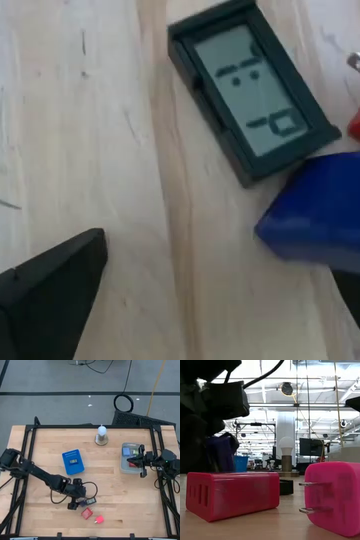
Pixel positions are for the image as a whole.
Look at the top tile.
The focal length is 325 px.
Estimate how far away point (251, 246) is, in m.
0.12
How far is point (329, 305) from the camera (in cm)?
11.6
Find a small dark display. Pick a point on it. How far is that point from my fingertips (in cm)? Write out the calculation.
Where the fingertips would meet: at (214, 239), depth: about 11.0 cm
Small dark display: at (251, 90), depth: about 11.4 cm
Ahead = object depth - fingertip depth = 11.4 - 11.0 = 0.4 cm
Right of the fingertips: about 1.3 cm
Down from the fingertips: about -5.2 cm
Total distance = sqrt(ahead^2 + right^2 + down^2) = sqrt(0.4^2 + 1.3^2 + (-5.2)^2) = 5.4 cm
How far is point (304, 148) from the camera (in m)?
0.11
